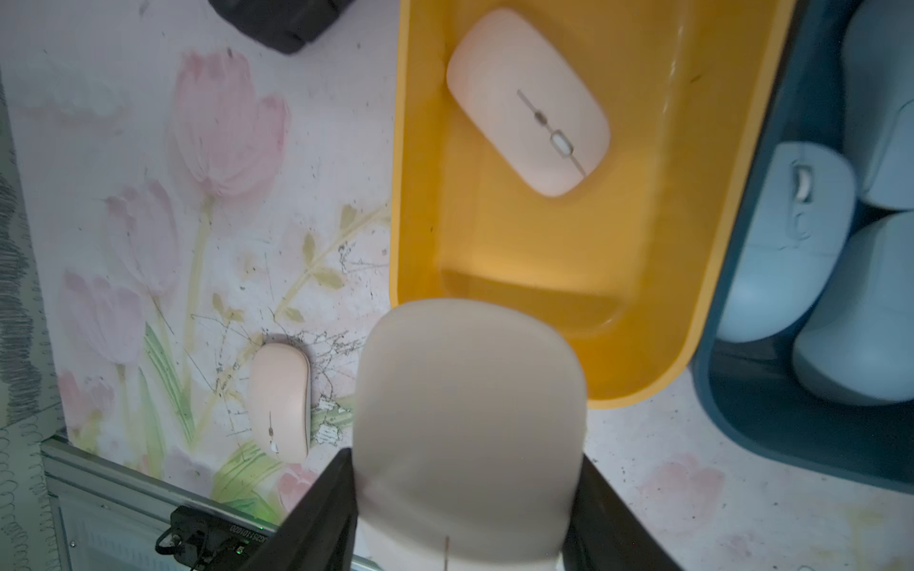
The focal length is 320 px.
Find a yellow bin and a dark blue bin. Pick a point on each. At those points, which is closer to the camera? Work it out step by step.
Yellow bin: pixel (604, 258), depth ≈ 21.6 cm
Dark blue bin: pixel (766, 429), depth ≈ 17.2 cm
Compare the depths: 17.2 < 21.6
Closer: dark blue bin
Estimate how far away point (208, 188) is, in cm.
27.4
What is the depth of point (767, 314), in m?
0.17
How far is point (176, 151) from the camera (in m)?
0.27
